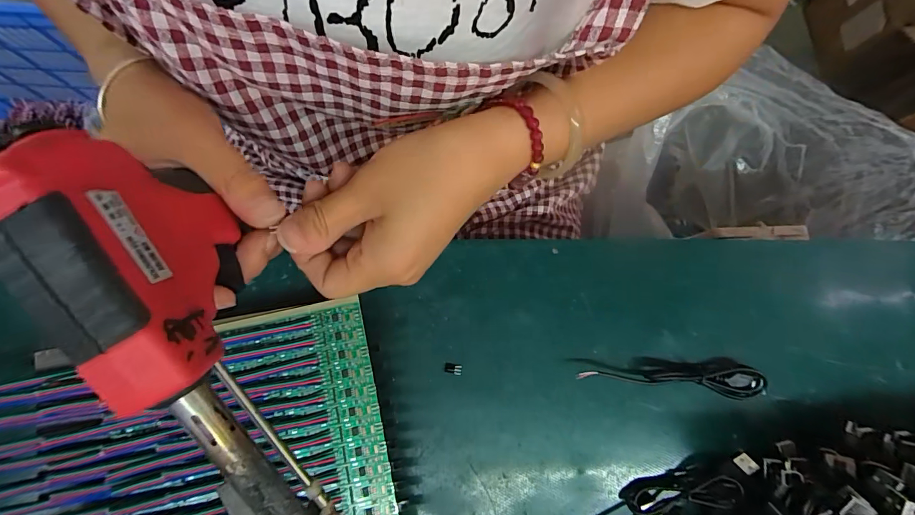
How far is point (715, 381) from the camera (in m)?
0.271
